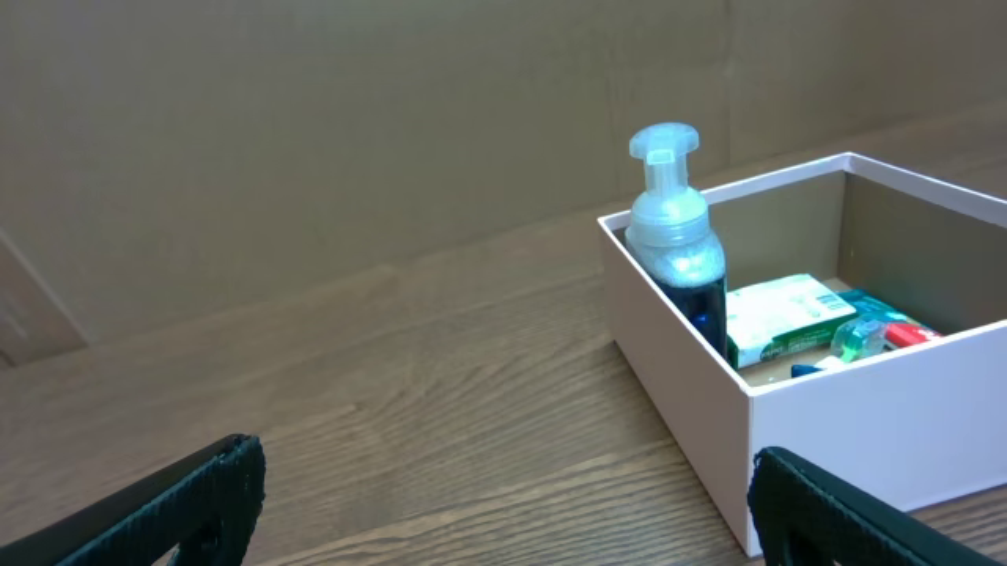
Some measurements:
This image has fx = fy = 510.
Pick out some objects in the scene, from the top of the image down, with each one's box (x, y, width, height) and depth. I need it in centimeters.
- clear pump bottle: [626, 123, 101, 232]; 27.7 cm
- white box: [598, 154, 409, 403]; 20.7 cm
- green and white box: [727, 274, 129, 94]; 33.1 cm

